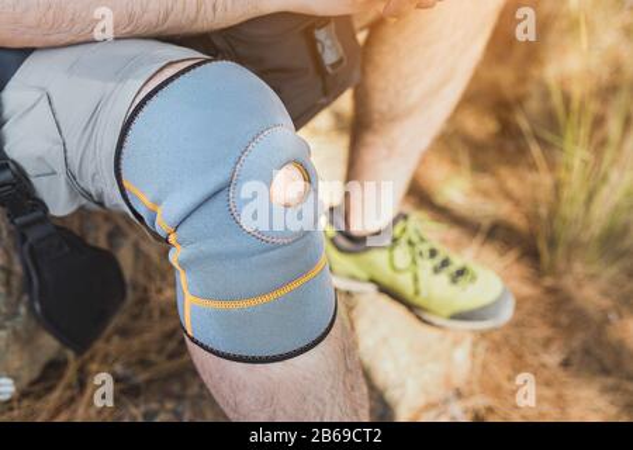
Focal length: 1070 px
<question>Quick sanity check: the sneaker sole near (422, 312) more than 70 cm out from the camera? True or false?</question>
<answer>True</answer>
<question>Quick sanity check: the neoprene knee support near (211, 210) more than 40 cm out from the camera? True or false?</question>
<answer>True</answer>
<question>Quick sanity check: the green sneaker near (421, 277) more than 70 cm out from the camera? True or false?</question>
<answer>True</answer>
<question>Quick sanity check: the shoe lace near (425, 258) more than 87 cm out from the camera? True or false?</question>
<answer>True</answer>
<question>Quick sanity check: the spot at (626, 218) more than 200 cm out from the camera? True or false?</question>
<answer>False</answer>
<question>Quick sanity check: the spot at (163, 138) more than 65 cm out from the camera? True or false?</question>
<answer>True</answer>
